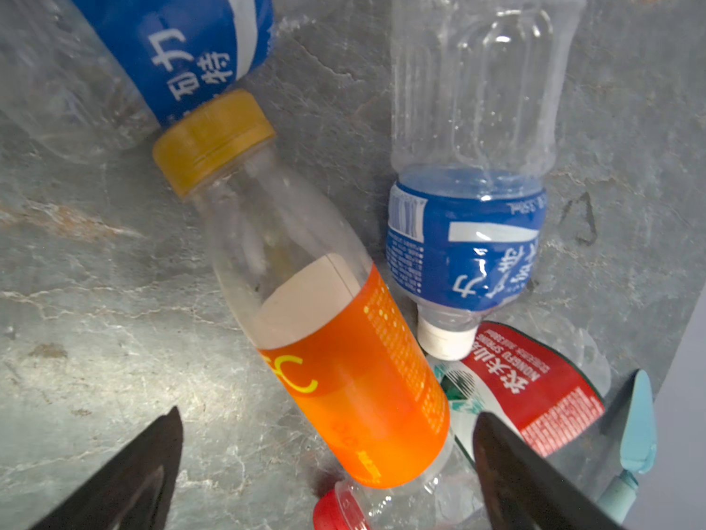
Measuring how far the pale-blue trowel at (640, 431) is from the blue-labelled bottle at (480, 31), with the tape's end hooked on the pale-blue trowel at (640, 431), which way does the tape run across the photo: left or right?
Left.
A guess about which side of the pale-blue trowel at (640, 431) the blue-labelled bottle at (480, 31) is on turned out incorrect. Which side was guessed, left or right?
Right.
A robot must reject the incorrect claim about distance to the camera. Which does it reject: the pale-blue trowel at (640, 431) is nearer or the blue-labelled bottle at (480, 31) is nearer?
The pale-blue trowel is nearer.
